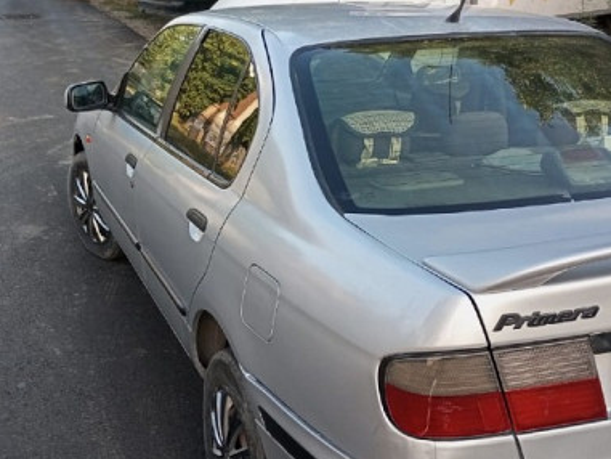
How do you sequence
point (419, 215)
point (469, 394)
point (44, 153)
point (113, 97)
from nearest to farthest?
point (469, 394)
point (419, 215)
point (113, 97)
point (44, 153)

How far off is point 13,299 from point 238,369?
2.59 meters

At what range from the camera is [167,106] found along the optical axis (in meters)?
3.91

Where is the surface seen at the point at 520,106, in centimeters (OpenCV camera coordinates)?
(70, -40, 305)

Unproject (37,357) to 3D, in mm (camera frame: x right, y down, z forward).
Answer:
(-1239, 590, 4321)

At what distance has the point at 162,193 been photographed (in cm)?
365

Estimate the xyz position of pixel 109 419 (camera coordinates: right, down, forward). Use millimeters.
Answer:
(-795, 772, 3791)

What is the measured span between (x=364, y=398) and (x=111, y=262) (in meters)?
3.58

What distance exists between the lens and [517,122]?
9.76ft

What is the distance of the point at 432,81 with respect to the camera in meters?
3.10

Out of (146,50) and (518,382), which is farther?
(146,50)

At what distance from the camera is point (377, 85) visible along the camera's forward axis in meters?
3.05

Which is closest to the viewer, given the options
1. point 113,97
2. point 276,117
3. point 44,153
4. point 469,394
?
point 469,394

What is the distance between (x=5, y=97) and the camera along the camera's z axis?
10.6 m

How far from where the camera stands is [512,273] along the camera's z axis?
201 cm

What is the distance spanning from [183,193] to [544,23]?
4.89ft

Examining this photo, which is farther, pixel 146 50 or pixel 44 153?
pixel 44 153

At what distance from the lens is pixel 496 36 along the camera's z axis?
3343 mm

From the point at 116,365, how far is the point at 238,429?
58.9 inches

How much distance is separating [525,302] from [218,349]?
1.35m

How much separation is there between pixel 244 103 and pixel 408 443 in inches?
59.2

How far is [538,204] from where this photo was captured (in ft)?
8.22
